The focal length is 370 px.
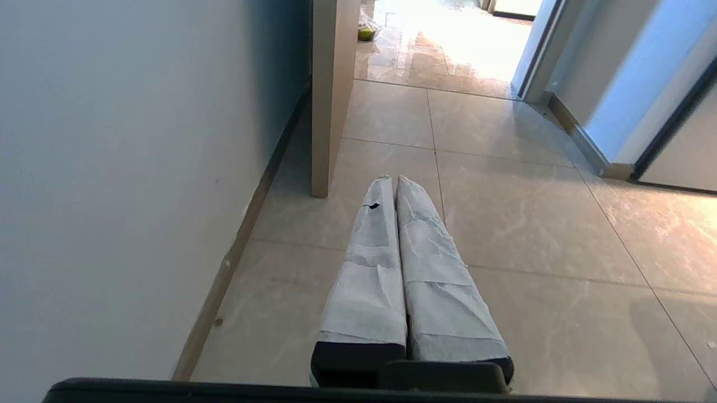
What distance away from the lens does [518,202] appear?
1315mm

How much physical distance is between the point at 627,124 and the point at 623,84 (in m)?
0.175

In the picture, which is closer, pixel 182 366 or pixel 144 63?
pixel 144 63

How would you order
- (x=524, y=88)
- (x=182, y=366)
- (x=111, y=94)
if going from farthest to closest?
(x=524, y=88) → (x=182, y=366) → (x=111, y=94)

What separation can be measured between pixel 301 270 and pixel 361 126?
2.701ft

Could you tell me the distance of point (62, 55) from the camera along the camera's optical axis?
36.4 cm

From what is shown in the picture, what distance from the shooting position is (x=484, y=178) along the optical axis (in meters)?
1.401

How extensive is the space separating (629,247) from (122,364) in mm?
1415

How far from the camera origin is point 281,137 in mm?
1369

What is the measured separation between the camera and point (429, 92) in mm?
1940

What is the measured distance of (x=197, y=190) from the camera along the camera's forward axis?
718mm

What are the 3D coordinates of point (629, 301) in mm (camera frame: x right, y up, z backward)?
(770, -271, -1026)

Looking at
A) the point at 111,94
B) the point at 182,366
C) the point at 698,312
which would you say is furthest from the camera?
the point at 698,312

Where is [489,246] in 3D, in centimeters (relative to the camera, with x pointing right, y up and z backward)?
(40.9, -12.4, -113.6)

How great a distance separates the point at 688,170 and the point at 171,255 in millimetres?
1800

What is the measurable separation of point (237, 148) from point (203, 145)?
8.03 inches

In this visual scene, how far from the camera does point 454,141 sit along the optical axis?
1586 millimetres

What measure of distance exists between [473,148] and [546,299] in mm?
753

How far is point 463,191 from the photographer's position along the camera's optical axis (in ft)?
4.374

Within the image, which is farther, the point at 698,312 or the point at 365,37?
the point at 365,37

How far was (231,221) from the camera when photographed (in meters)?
0.944

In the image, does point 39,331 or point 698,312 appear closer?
point 39,331

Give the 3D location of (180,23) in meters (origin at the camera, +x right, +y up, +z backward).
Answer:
(-0.284, 0.293, -0.576)
